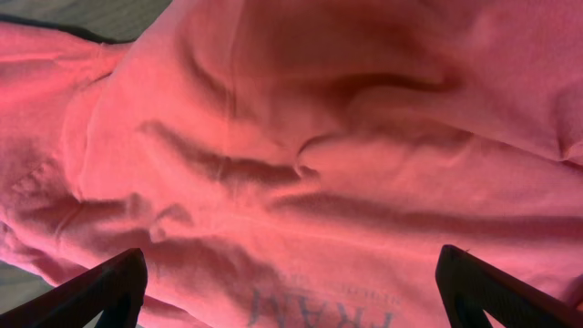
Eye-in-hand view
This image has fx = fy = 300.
How deep is the red cloth at 308,138 relative to the fingertips, in the gripper's pointing direction?
a) 99 mm
b) 12 mm
c) 25 mm
d) 49 mm
a
Estimate the left/right move needed to align the gripper with the red cloth at 308,138. [millimeters]
11 mm right
